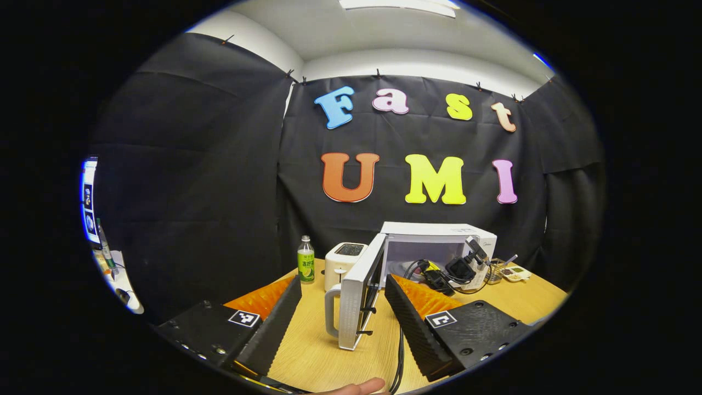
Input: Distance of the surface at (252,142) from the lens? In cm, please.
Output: 81.4
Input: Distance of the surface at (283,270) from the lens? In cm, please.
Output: 98.8
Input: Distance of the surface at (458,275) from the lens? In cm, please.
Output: 34.6
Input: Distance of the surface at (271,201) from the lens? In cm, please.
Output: 94.3
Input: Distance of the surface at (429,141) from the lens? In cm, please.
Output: 87.6
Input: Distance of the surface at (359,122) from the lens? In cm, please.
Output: 95.8
